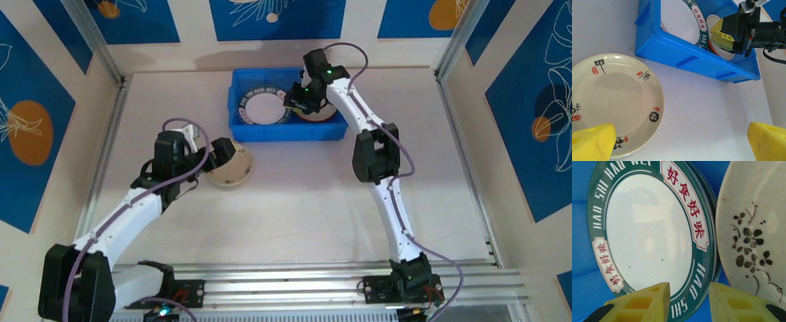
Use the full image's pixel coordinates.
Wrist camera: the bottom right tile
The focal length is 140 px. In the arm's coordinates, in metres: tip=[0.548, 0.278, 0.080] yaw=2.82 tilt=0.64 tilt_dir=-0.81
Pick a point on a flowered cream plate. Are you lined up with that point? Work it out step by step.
Flowered cream plate: pixel (768, 223)
Spot straight below the gripper: (702, 279)
Offset right in the picture ≈ 0.039 m
Offset up in the picture ≈ 0.044 m
Picture right, in the arm's axes = (cos(yaw), sin(yaw)) = (cos(2.82), sin(2.82)) = (-0.949, 0.316)
Picture up, in the arm's axes = (-sin(yaw), cos(yaw)) = (-0.316, -0.949)
Move = offset right * picture right + offset up * picture up = 0.039 * (-0.949, 0.316) + 0.044 * (-0.316, -0.949) = (-0.051, -0.029) m
Goal = tip + move = (0.548, 0.278) + (-0.051, -0.029) = (0.497, 0.249) m
Distance to move = sqrt((-0.051)^2 + (-0.029)^2) = 0.059 m
Lined up (within 0.02 m)? 0.059 >= 0.02, so no
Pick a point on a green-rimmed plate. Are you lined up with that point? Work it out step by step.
Green-rimmed plate: pixel (648, 230)
Spot straight below the gripper: (702, 279)
Offset right in the picture ≈ -0.068 m
Offset up in the picture ≈ 0.030 m
Picture right, in the arm's axes = (cos(yaw), sin(yaw)) = (cos(2.82), sin(2.82)) = (-0.949, 0.316)
Picture up, in the arm's axes = (-sin(yaw), cos(yaw)) = (-0.316, -0.949)
Move = offset right * picture right + offset up * picture up = -0.068 * (-0.949, 0.316) + 0.030 * (-0.316, -0.949) = (0.055, -0.050) m
Goal = tip + move = (0.548, 0.278) + (0.055, -0.050) = (0.603, 0.228) m
Distance to move = sqrt(0.055^2 + (-0.050)^2) = 0.074 m
Lined up (within 0.02 m)? 0.074 >= 0.02, so no
